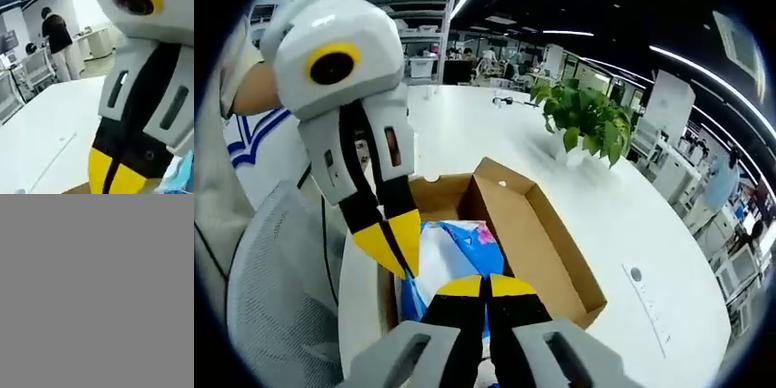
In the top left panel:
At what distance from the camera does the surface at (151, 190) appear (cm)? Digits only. 11.2
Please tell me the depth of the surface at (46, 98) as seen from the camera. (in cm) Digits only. 106.7
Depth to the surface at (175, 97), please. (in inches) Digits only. 4.1
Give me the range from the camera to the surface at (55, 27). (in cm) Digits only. 325.0
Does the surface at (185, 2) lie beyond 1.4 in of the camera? Yes
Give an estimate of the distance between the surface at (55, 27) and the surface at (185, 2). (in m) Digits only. 3.462
